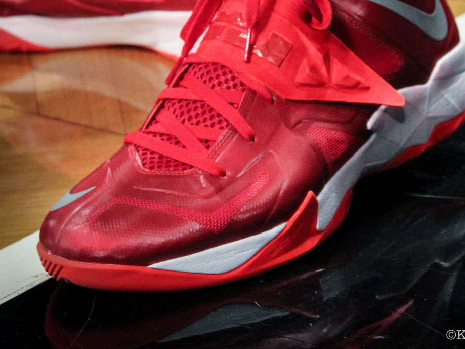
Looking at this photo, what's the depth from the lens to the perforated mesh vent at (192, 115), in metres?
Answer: 0.544 metres
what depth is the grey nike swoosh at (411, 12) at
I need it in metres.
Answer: 0.570 metres
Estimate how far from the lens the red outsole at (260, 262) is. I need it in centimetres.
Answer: 52.7 centimetres
